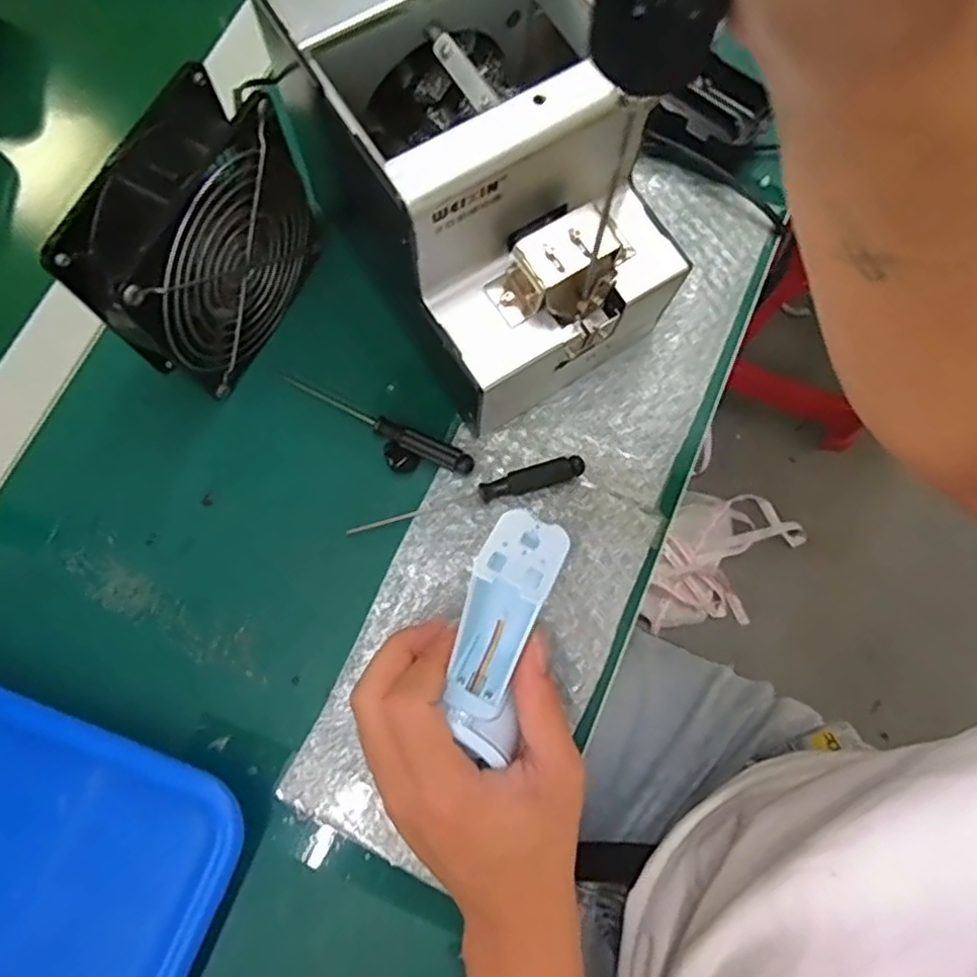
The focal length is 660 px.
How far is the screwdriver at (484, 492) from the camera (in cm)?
36.2
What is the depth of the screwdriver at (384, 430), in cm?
37.4
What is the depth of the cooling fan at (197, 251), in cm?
33.6
